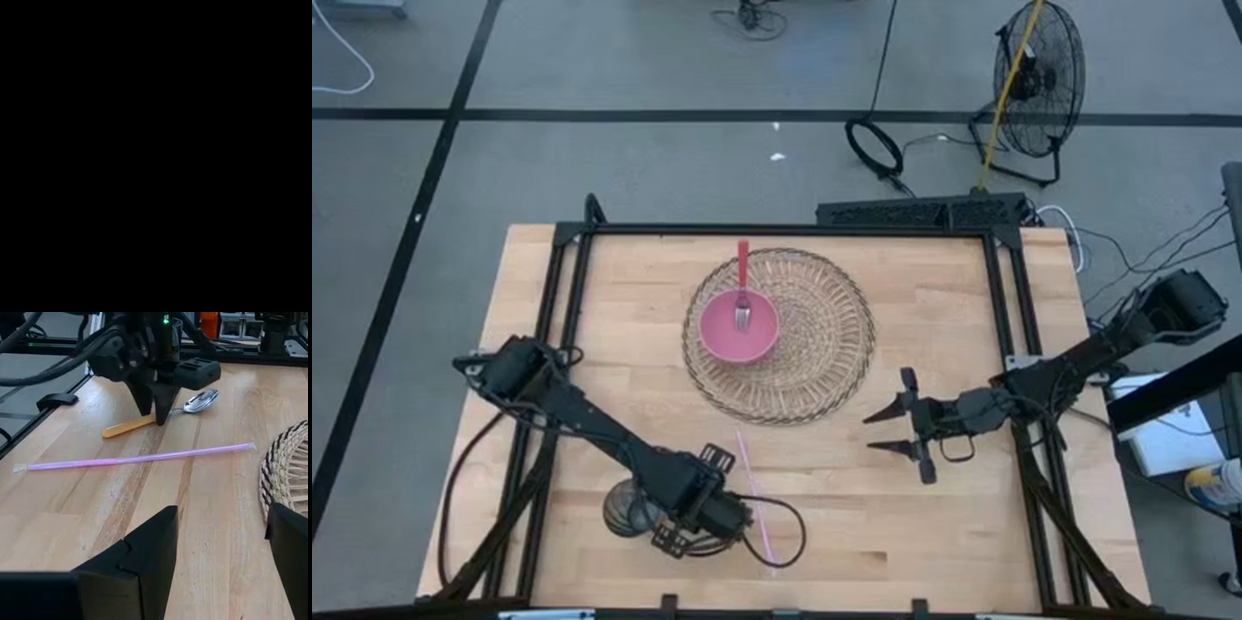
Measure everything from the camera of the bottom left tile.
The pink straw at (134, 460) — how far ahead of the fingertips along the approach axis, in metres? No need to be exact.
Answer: 0.22 metres.
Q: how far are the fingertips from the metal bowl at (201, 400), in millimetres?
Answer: The metal bowl at (201, 400) is 339 millimetres away.
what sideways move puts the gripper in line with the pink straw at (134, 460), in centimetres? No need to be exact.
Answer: Best guess: 8 centimetres left.
